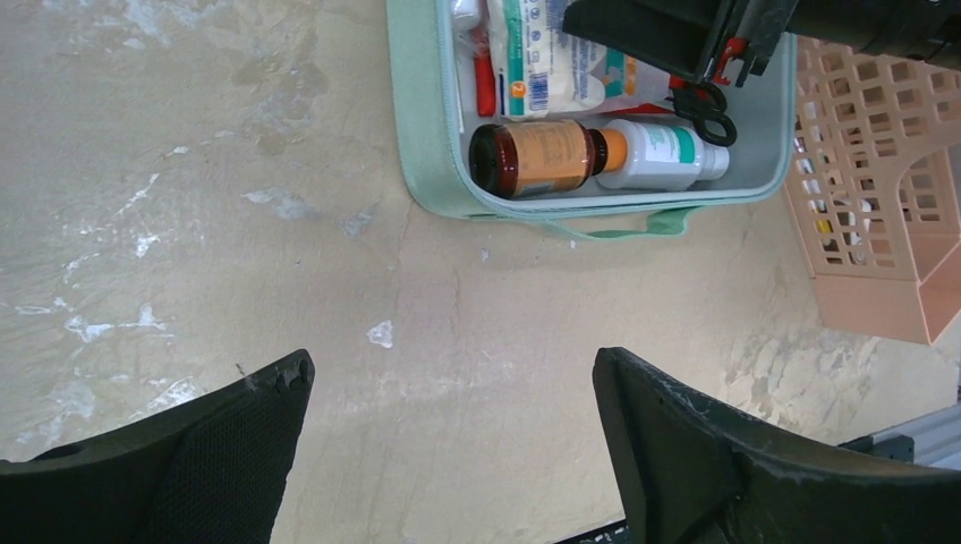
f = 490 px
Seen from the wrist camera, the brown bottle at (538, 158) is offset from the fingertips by 3.7 cm right.
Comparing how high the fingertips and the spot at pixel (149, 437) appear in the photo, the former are higher.
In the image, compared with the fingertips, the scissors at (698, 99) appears higher.
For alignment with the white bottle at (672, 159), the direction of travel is right.
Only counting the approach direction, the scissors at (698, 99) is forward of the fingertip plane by 24.8 cm.
